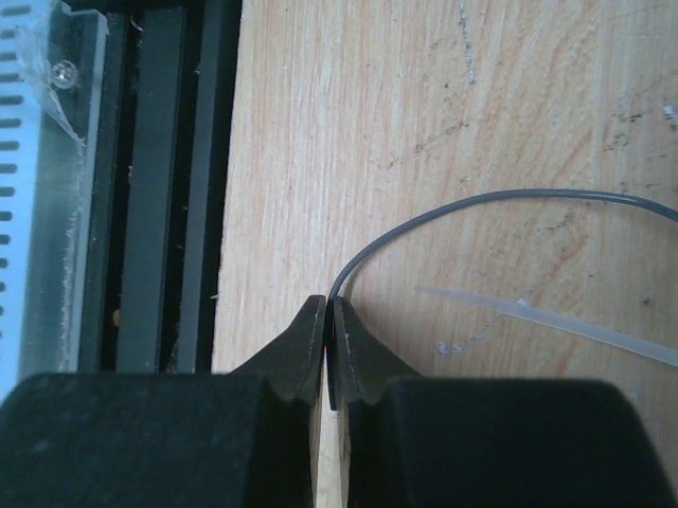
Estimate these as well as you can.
### Tell which is farther away: the point at column 141, row 269 or the point at column 354, row 348. Answer in a sentence.
In this photo, of the point at column 141, row 269 and the point at column 354, row 348, the more distant one is the point at column 141, row 269.

### From this vantage point, how far off is the point at column 286, row 292, in centimeters? Answer in a sentence.
The point at column 286, row 292 appears at a camera distance of 16.3 cm.

### In this picture, how far from the camera is the point at column 395, row 315, in centimeters? Answer in a sentence.
The estimated depth of the point at column 395, row 315 from the camera is 15.3 cm.

### Does the point at column 155, row 221 sit beyond the 9 cm mark from the camera?
Yes.

### Would the point at column 310, row 79 be more than 9 cm from the camera in this shot?
Yes.

### Could you tell me how far apart the point at column 155, row 221 and the point at column 395, row 315 really are, in centimeters? Answer in a sentence.
The distance of the point at column 155, row 221 from the point at column 395, row 315 is about 10.8 cm.

